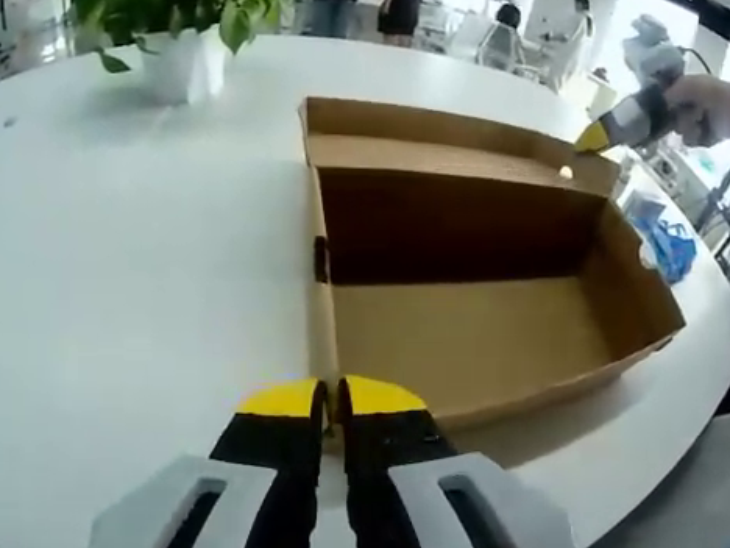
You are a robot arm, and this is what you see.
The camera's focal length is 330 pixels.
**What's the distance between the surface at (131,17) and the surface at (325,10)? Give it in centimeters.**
248.1

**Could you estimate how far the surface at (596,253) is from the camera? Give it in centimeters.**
28.0

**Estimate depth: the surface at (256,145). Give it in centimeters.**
36.0

